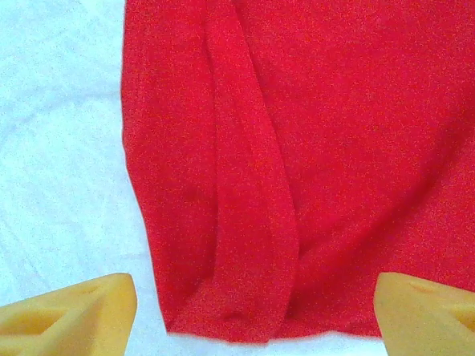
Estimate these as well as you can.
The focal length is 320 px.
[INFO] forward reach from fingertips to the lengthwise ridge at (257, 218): 90 millimeters
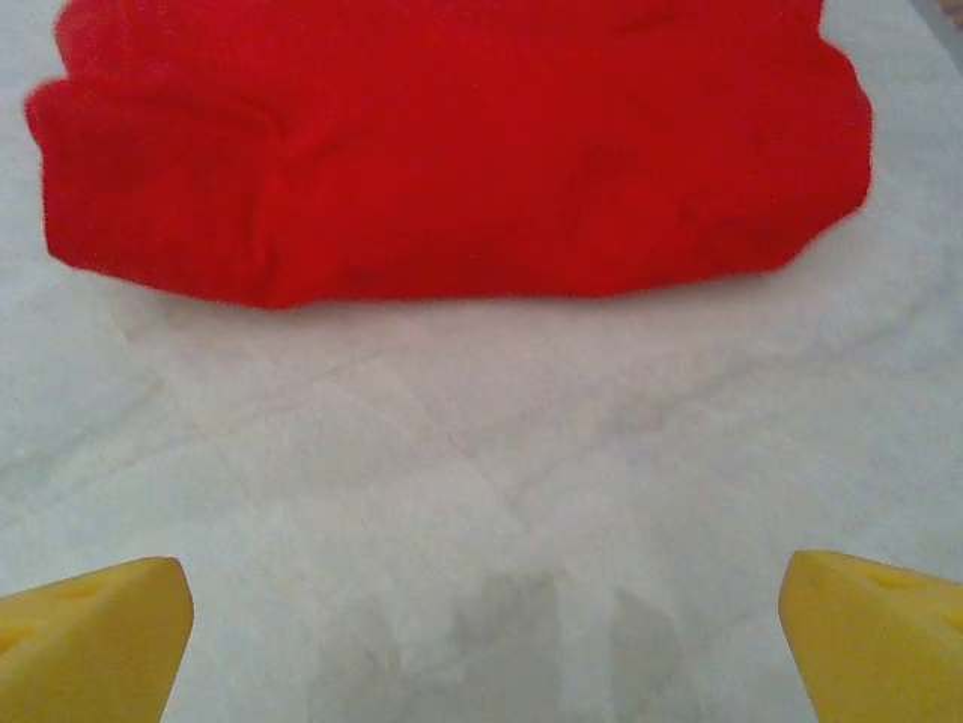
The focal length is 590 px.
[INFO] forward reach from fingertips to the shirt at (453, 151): 106 millimeters
